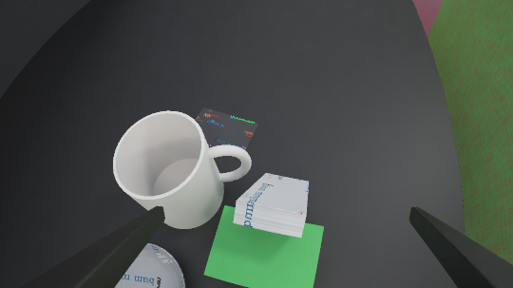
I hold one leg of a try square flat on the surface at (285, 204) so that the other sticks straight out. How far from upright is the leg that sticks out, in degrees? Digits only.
53
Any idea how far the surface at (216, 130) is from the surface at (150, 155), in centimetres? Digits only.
9.6
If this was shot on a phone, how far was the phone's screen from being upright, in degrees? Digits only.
57
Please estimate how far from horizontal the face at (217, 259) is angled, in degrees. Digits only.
0
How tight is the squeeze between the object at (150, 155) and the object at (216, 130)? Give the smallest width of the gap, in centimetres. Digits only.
2.0
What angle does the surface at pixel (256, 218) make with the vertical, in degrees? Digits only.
54
